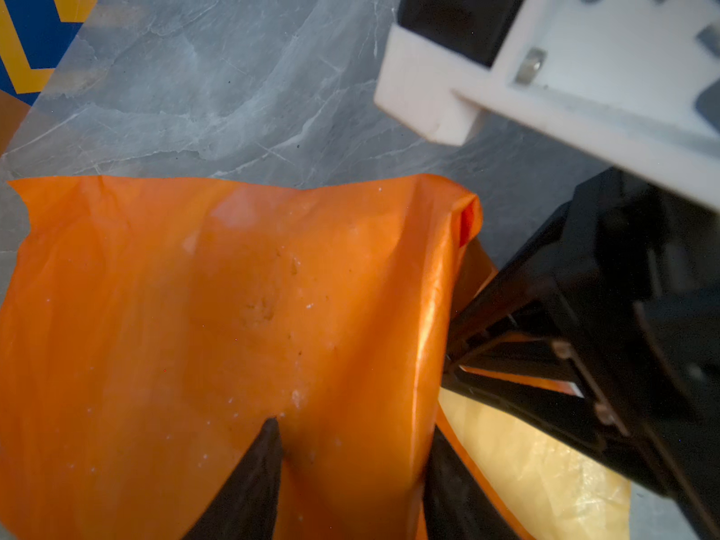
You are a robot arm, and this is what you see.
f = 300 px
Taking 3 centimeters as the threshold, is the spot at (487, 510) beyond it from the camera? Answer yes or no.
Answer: yes
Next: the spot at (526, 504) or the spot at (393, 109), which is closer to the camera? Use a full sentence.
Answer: In the depth comparison of the spot at (526, 504) and the spot at (393, 109), the closer one is the spot at (393, 109).
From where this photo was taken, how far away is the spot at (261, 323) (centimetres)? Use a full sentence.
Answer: Looking through the camera, the spot at (261, 323) is about 10.0 centimeters away.
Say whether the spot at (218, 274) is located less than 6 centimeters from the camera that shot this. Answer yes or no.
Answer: no
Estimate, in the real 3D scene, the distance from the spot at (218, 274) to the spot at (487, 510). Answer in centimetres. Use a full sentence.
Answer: Measured in 3D, the distance from the spot at (218, 274) to the spot at (487, 510) is 9.9 centimeters.
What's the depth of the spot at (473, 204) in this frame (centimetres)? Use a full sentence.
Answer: The spot at (473, 204) lies at roughly 8.3 centimeters from the camera.
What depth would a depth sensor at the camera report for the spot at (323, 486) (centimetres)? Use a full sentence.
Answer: The distance from the camera to the spot at (323, 486) comes out to 8.4 centimeters.
